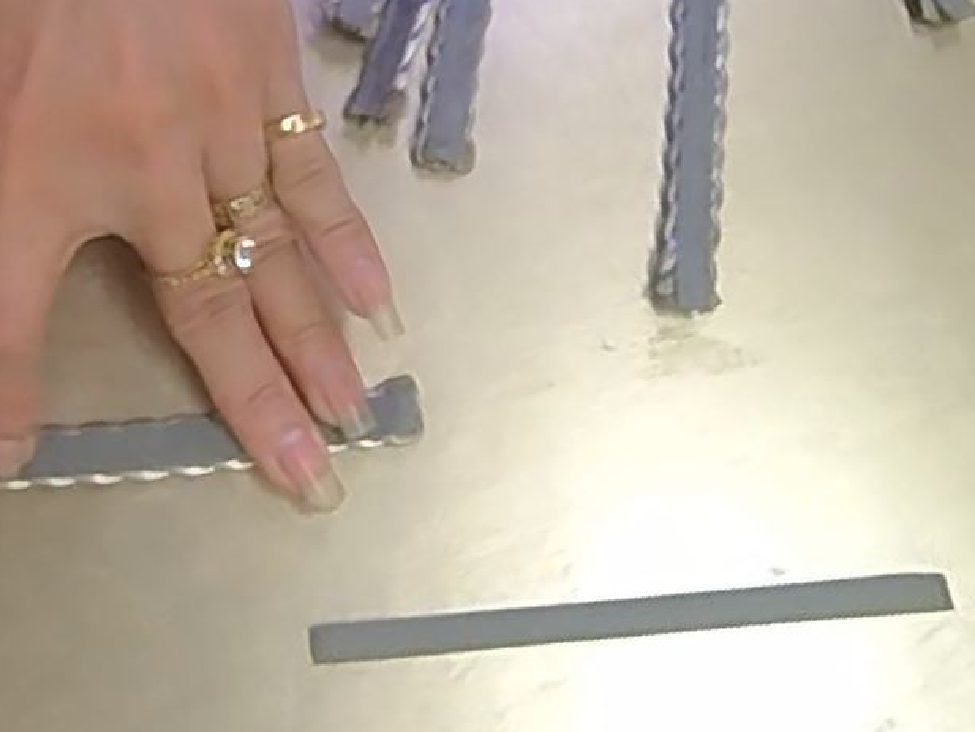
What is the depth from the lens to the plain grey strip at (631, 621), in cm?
24.6
